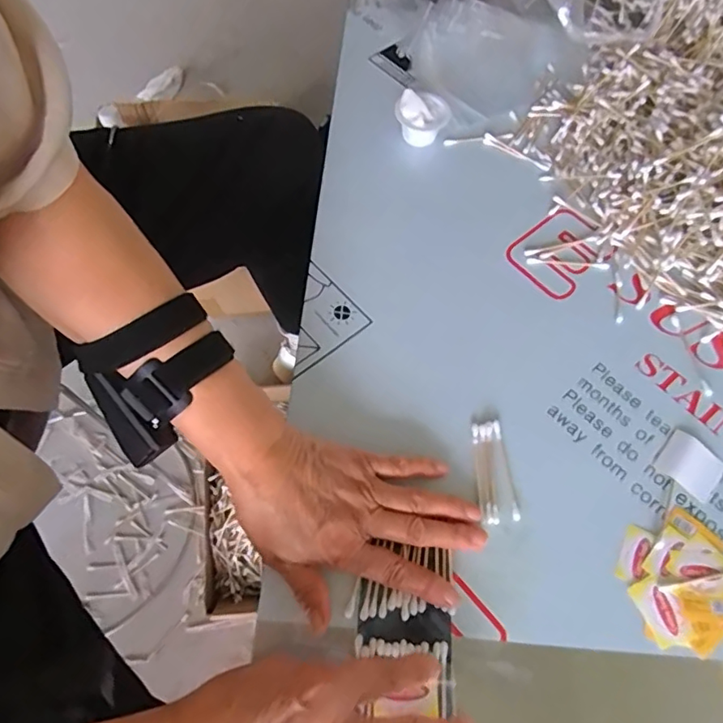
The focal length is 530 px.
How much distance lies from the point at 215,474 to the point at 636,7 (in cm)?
80.0

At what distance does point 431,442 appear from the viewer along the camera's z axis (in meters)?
0.398

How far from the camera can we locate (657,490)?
0.386 meters

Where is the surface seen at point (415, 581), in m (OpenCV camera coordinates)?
(0.035, 0.142, 0.340)

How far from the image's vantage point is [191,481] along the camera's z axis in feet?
2.695

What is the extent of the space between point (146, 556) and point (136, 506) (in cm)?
7.6

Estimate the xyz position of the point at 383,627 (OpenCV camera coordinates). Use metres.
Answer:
(0.014, 0.172, 0.340)

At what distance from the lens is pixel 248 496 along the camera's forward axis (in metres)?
0.331

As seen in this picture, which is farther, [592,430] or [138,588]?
[138,588]

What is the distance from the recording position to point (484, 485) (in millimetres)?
382

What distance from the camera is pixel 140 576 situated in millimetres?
761

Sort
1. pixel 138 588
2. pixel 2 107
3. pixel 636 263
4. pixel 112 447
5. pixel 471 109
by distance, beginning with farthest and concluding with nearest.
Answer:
pixel 112 447 → pixel 138 588 → pixel 471 109 → pixel 636 263 → pixel 2 107

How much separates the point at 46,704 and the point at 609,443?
0.390m

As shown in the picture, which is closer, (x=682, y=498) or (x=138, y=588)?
(x=682, y=498)

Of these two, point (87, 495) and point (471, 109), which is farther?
point (87, 495)

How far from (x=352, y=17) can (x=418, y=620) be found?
651 millimetres

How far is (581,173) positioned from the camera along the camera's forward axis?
0.512 m

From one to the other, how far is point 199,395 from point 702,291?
41.7 centimetres

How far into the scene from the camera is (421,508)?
357 millimetres

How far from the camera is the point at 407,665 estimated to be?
12.35 inches

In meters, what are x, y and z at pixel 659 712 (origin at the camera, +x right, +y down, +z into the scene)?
(0.184, 0.216, 0.325)

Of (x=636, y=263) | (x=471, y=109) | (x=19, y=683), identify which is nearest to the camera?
(x=19, y=683)

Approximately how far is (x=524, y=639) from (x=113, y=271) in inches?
13.37
